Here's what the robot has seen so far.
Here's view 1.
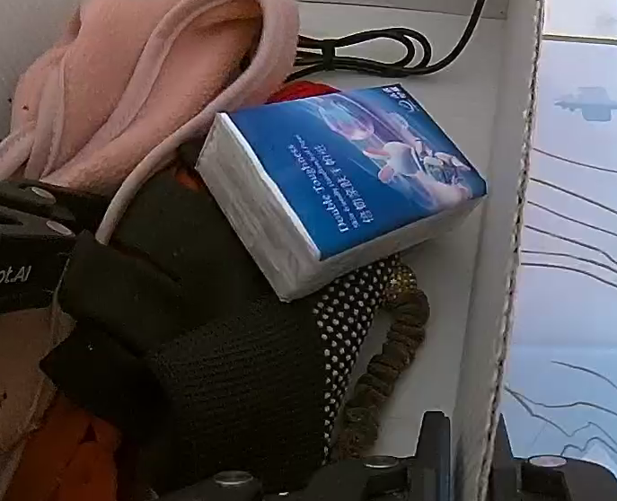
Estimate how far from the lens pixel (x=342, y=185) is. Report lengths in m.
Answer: Looks like 0.179 m.
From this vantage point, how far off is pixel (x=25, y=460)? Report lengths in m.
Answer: Estimated at 0.192 m.
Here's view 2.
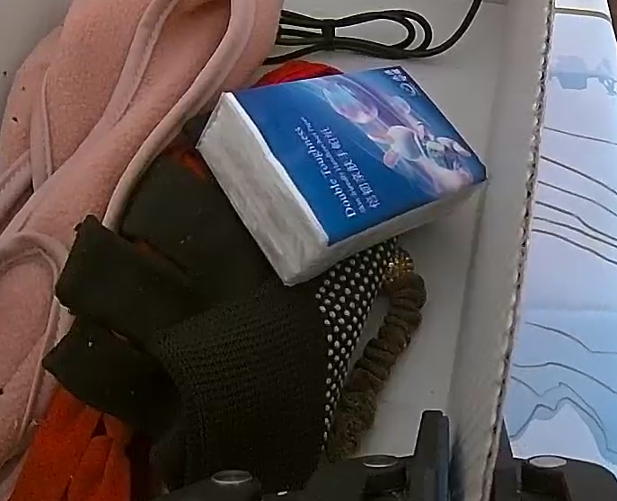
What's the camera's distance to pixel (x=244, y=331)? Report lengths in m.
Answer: 0.177 m.
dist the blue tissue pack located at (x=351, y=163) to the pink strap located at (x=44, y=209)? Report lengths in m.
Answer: The distance is about 0.101 m.
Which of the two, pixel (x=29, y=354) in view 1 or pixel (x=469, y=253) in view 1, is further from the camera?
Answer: Pixel (x=469, y=253) in view 1 lies farther out.
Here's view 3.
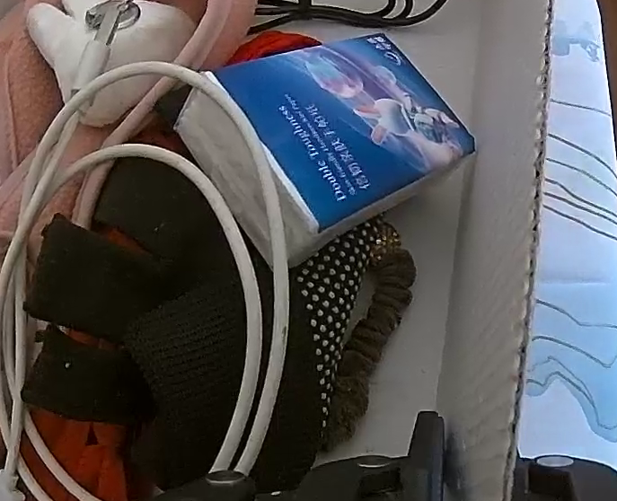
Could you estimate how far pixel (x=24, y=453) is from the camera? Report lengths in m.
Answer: 0.180 m from the camera.
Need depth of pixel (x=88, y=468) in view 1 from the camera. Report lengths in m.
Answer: Close to 0.188 m.
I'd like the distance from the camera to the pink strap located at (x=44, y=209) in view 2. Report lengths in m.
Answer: Roughly 0.207 m from the viewpoint.
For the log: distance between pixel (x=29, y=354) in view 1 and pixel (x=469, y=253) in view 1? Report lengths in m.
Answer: It comes to 0.152 m.
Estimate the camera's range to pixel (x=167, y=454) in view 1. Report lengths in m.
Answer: Estimated at 0.174 m.
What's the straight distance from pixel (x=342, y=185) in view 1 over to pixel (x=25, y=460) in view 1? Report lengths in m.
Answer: About 0.129 m.
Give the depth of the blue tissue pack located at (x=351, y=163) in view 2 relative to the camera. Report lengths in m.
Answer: Depth: 0.182 m.
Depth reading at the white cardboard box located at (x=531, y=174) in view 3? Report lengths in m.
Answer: Approximately 0.115 m.
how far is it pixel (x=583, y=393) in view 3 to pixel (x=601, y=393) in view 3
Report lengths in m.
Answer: About 0.006 m apart.
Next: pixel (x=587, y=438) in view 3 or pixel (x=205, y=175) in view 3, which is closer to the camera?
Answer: Pixel (x=205, y=175) in view 3 is closer to the camera.
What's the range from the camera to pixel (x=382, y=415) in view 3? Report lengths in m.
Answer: 0.209 m from the camera.
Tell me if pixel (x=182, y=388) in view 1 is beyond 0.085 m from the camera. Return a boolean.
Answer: true
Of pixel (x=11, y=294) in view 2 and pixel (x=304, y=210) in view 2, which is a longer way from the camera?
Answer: Pixel (x=11, y=294) in view 2, it's more distant.
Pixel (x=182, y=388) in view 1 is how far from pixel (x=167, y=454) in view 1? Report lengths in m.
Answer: Close to 0.021 m.
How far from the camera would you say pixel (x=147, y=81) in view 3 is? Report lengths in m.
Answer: Somewhere near 0.192 m.
